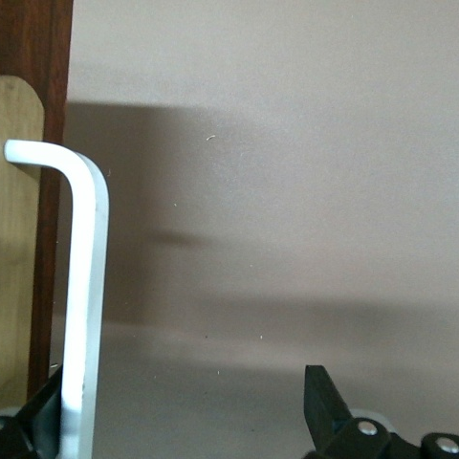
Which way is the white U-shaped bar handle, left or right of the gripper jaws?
left
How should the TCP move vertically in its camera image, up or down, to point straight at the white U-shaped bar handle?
up
